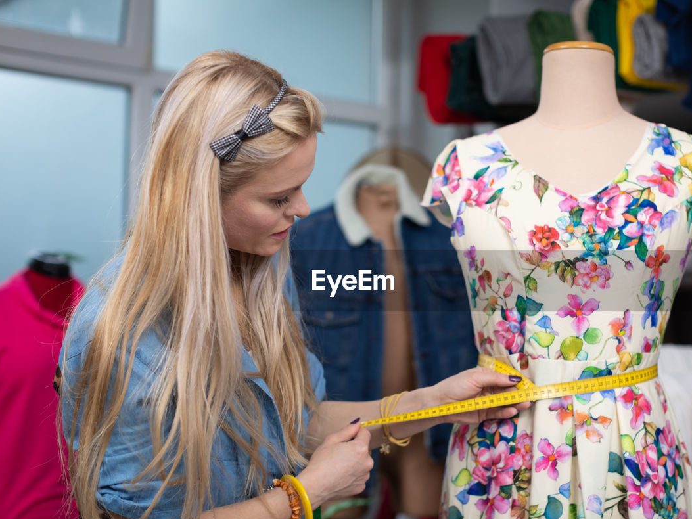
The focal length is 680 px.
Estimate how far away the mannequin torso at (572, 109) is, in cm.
128.6
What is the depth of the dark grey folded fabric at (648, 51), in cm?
198.3
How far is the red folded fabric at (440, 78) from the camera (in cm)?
261.7
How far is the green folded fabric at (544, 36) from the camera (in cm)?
224.8
